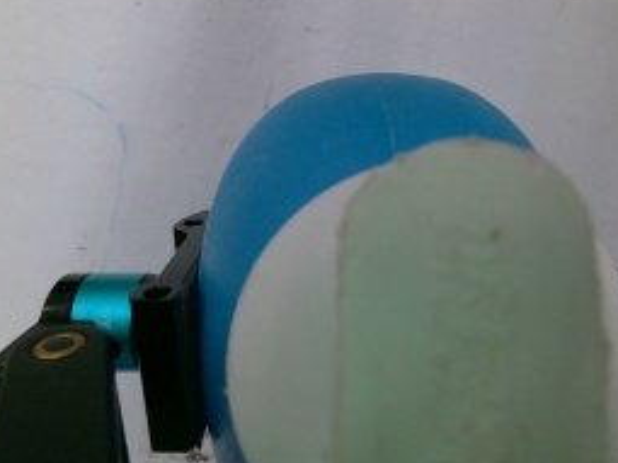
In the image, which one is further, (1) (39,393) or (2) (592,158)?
(2) (592,158)

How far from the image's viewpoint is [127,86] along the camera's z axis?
0.263 meters

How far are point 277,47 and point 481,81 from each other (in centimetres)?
10.2

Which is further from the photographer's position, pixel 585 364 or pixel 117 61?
pixel 117 61

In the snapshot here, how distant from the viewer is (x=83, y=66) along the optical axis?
0.866ft

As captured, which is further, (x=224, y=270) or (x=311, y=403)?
(x=224, y=270)

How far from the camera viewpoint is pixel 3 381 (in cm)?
6.9

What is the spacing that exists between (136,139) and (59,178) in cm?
4.2

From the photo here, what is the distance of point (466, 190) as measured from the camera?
61 mm

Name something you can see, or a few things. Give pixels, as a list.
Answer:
- bottle [338, 151]

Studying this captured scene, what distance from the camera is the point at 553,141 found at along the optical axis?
0.254m

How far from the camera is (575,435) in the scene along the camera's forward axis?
58mm

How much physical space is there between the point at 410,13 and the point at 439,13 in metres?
0.015

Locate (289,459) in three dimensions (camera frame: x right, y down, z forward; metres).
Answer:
(-0.002, 0.028, 0.064)

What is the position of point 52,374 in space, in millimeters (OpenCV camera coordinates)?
(-34, 19, 70)

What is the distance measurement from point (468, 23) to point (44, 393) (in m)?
0.255

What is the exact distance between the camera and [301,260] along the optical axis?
67 mm

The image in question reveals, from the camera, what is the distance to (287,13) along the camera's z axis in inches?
10.32
